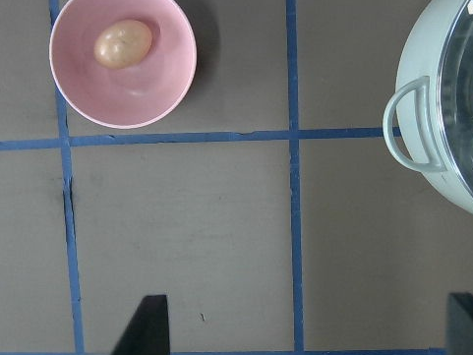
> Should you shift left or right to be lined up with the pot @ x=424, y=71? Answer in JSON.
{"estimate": "right"}
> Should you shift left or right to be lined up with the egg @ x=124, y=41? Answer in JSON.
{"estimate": "left"}
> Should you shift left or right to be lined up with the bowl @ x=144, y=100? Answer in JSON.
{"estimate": "left"}
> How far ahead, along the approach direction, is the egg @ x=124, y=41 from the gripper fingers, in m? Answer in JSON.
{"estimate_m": 0.292}
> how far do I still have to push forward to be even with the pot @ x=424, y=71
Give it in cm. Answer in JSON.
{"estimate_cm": 19.7}
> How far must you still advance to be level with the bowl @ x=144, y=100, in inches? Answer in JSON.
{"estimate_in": 11.9}
